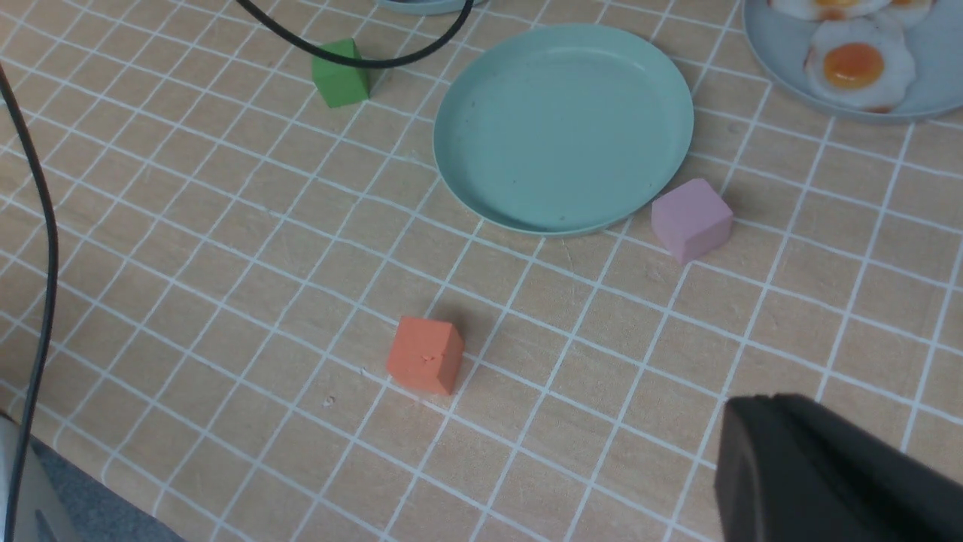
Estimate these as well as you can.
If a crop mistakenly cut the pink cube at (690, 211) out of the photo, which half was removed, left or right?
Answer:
Right.
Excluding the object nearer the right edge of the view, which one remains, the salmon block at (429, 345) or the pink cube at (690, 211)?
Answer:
The salmon block.
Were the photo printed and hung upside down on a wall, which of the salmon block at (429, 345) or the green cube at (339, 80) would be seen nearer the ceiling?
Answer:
The salmon block.
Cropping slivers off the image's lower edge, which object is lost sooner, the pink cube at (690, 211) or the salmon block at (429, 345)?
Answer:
The salmon block.
